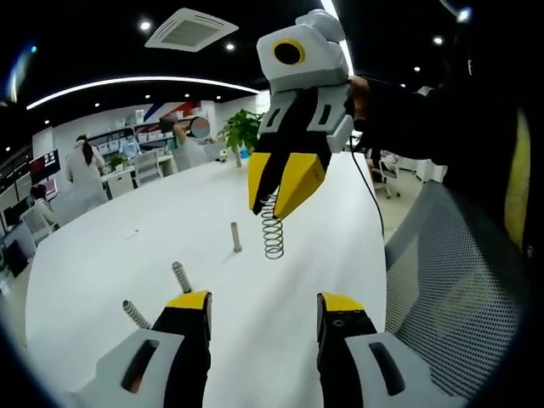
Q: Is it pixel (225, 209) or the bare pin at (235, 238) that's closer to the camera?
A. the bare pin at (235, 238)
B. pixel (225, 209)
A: A. the bare pin at (235, 238)
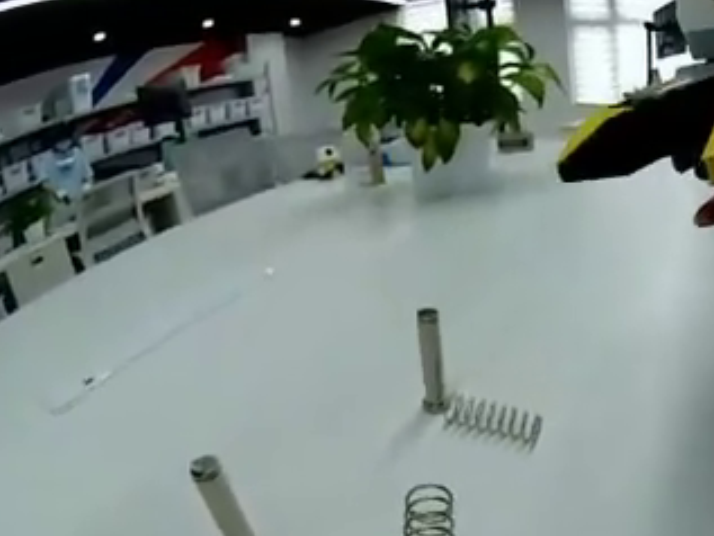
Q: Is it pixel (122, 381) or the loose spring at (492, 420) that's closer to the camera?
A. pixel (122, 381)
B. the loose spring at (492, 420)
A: B. the loose spring at (492, 420)
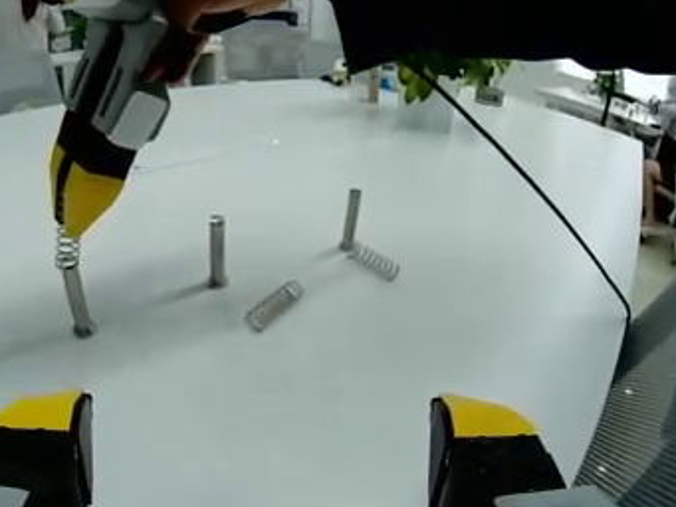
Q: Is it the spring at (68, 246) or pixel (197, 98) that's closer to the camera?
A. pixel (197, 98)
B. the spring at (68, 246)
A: B. the spring at (68, 246)
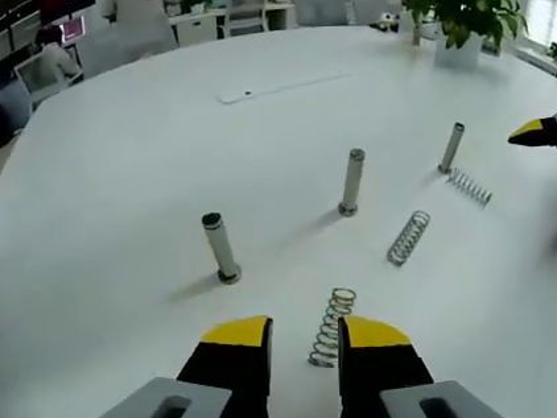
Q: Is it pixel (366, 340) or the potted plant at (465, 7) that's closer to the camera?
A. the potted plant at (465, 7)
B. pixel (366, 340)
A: B. pixel (366, 340)
